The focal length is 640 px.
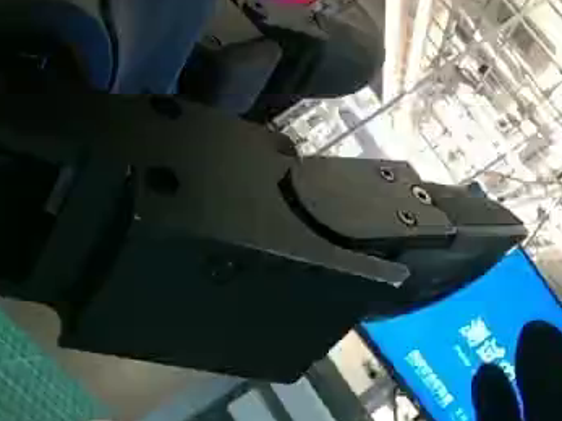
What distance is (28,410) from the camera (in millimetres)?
448

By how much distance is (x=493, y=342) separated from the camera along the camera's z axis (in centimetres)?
119.5

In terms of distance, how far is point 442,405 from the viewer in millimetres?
1196

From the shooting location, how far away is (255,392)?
1068mm

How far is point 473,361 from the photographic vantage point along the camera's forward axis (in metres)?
1.195

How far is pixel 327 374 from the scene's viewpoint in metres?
1.176

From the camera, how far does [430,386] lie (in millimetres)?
1193
